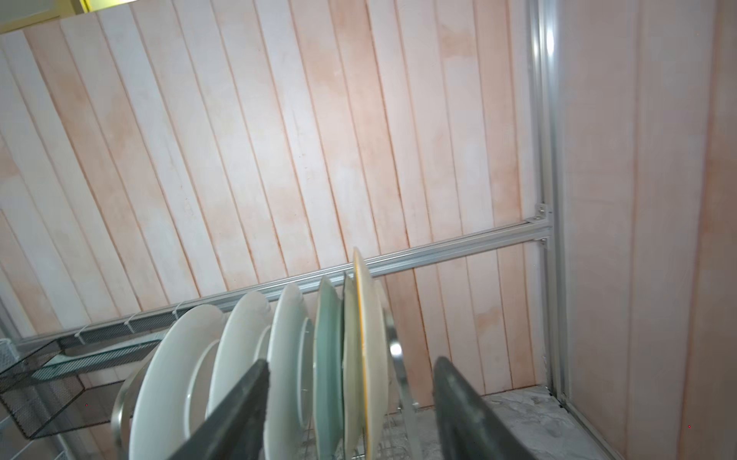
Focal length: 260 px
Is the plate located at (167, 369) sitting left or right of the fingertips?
left

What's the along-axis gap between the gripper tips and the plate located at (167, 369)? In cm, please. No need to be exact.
9 cm

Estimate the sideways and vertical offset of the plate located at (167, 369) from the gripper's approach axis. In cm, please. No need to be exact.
left: 17 cm / down: 13 cm

